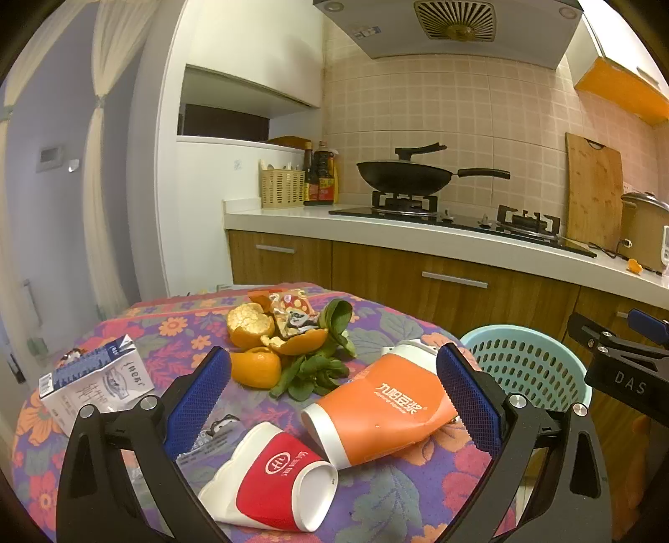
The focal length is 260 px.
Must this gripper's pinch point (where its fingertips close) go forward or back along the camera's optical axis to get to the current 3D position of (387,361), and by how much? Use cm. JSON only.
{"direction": "forward", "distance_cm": 7.8}

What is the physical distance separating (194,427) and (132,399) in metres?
0.21

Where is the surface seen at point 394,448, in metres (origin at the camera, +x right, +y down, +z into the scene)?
(0.037, 0.107, 0.131)

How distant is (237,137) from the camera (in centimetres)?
109.7

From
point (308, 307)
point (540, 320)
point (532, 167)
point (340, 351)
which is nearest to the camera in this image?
point (340, 351)

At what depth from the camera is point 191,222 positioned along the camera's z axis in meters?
0.66

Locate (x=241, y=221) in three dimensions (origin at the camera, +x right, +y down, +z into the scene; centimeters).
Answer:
(-28.7, -17.1, 74.3)

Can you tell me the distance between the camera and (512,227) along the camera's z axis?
1.979 feet

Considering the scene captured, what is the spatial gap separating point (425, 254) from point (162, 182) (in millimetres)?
681

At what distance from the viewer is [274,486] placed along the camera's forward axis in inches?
4.19

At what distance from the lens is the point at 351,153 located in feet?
3.60

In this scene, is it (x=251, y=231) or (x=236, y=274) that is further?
(x=236, y=274)

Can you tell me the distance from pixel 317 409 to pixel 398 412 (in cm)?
5.4

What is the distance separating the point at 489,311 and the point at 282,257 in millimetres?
547

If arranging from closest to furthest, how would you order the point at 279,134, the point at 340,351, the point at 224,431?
the point at 224,431, the point at 340,351, the point at 279,134

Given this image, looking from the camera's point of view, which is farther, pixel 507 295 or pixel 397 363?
pixel 507 295

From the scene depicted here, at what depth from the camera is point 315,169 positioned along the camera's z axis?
1.03 metres

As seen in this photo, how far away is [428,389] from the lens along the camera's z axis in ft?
0.54

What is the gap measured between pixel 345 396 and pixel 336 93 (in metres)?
1.31

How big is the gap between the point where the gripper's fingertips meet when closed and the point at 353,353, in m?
0.15

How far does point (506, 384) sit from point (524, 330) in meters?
0.13

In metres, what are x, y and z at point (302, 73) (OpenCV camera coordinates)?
(-0.149, -0.928, 0.897)

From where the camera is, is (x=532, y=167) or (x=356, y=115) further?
(x=356, y=115)

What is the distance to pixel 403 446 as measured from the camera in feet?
0.43

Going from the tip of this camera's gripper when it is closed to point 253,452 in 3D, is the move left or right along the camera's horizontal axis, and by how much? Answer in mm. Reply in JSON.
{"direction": "left", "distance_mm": 57}

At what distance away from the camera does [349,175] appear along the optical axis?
44.73 inches

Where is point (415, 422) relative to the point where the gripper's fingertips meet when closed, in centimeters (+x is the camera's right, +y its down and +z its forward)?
(5.2, 5.8, 0.9)
